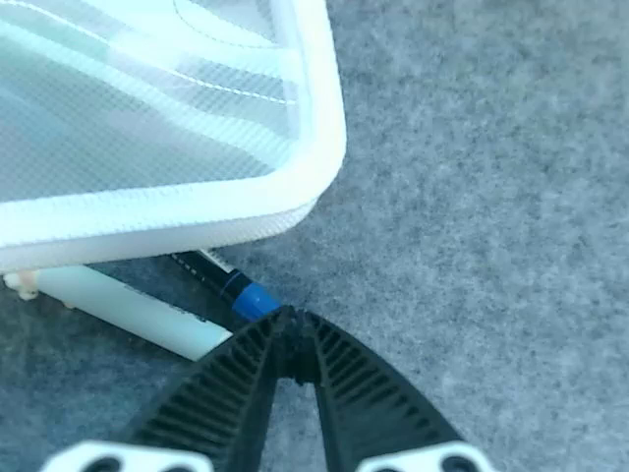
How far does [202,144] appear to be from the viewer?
0.141m

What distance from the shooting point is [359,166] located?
0.475 ft

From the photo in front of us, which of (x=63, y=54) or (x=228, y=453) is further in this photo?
(x=63, y=54)

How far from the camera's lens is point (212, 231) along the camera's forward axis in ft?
0.340

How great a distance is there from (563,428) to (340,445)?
8.8 centimetres

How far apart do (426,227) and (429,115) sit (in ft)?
0.125

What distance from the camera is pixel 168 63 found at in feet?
0.480

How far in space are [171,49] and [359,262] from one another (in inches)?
3.68

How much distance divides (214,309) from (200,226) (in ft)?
0.144

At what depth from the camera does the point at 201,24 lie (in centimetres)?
14.9

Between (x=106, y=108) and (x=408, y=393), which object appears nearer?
(x=408, y=393)

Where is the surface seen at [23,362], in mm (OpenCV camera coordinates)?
(-92, 38, 134)

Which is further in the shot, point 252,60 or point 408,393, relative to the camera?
point 252,60

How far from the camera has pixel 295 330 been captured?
0.381 feet

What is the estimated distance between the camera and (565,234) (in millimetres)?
141

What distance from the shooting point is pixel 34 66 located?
141 millimetres

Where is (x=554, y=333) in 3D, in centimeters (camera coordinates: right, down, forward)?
(7.0, 3.0, 13.7)

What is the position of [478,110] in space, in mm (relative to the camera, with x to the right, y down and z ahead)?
(51, -42, 148)

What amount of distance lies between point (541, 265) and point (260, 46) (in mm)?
115

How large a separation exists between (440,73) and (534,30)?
0.036m

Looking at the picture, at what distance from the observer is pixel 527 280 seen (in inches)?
5.48
